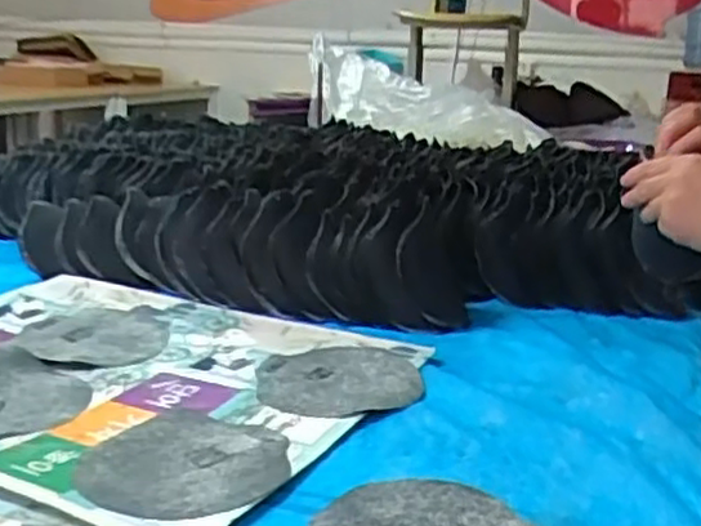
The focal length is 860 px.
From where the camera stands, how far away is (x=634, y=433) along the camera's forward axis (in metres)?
0.722

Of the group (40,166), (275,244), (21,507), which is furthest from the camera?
(40,166)

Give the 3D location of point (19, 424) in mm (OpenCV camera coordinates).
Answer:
(-256, 125, 678)

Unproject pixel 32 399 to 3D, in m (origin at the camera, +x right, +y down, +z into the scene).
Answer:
(-0.262, 0.112, 0.721)

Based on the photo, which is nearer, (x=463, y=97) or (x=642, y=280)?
(x=642, y=280)

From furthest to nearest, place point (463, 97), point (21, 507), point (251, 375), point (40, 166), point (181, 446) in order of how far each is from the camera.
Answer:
point (463, 97)
point (40, 166)
point (251, 375)
point (181, 446)
point (21, 507)

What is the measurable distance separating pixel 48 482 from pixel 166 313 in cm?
36.1

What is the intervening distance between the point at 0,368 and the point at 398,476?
0.361 meters

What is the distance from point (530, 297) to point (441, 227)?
140mm

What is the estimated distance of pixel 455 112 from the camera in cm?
206.1

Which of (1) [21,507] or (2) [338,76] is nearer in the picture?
(1) [21,507]

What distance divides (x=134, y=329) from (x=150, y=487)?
32.9cm

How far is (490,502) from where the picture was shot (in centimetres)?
58.7

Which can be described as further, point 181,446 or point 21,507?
point 181,446

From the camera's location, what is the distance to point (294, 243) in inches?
37.23

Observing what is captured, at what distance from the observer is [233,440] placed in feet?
2.169

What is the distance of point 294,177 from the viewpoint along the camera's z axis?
107.1cm

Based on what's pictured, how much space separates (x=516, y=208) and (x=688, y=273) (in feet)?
0.957

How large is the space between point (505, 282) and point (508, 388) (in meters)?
0.257

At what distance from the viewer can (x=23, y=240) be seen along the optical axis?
1055 millimetres

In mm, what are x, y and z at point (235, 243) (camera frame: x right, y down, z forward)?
(-128, -22, 964)

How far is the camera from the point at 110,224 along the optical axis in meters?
1.036

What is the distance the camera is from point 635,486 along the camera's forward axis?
0.630m
